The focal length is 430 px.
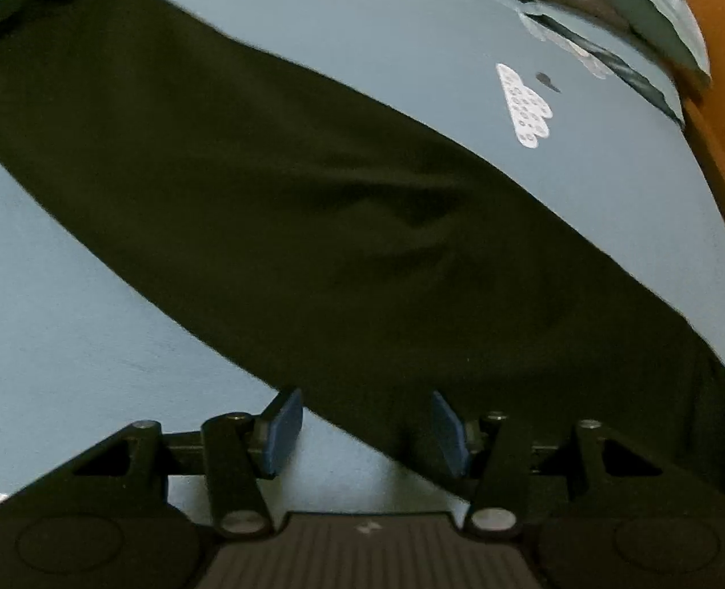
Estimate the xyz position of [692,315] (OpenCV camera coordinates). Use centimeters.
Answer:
(37.9, 2.4, 38.5)

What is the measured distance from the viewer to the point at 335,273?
8.94 inches

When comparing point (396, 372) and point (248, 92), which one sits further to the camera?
point (248, 92)

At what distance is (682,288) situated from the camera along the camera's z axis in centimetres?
39.6

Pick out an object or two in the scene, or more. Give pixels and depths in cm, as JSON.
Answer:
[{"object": "blue flower-print bedsheet", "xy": [30, 311], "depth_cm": 16.6}]

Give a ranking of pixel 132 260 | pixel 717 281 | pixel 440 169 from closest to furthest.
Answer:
pixel 132 260 < pixel 440 169 < pixel 717 281

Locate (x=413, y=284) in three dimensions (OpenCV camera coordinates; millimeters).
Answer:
(28, -5, 239)

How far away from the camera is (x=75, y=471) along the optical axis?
0.069m

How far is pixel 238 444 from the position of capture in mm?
90

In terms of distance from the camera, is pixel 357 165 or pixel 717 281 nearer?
pixel 357 165

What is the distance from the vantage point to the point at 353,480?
19.6 centimetres

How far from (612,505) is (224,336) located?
180 millimetres

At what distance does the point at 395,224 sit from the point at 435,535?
21.3 cm

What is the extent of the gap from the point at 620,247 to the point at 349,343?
1.005 ft

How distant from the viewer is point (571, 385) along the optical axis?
0.817 ft

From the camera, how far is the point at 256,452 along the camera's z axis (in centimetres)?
9.7

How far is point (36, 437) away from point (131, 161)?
15.7 centimetres

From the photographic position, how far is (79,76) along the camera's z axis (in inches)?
8.61
